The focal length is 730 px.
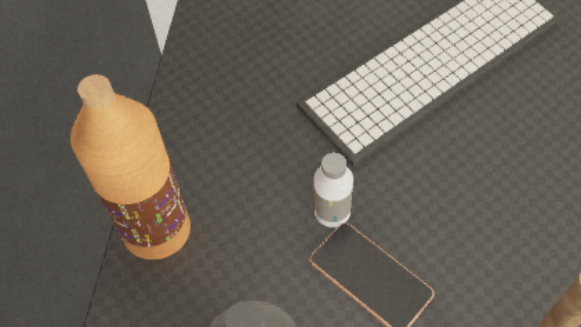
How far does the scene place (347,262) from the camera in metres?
0.936

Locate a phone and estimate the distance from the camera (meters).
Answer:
(371, 278), 0.924 meters

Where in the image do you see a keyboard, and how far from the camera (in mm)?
(425,66), 1084 mm

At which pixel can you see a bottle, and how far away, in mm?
(130, 170), 769 mm

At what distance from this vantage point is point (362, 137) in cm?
102.3

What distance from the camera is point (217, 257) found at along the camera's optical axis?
956 mm

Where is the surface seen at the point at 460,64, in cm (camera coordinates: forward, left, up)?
(108.6, -25.8, 15.1)

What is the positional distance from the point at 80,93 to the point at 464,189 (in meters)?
0.533

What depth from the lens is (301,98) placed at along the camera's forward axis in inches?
42.57

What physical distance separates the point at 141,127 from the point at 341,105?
1.232 feet

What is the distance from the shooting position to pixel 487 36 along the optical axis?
1111mm

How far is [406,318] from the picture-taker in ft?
2.938

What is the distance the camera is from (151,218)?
0.865m

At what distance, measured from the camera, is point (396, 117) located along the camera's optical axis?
1.038 m

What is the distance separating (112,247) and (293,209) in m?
0.239

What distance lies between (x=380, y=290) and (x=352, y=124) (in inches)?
9.78

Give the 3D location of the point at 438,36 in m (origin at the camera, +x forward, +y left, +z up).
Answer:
(1.113, -0.229, 0.197)
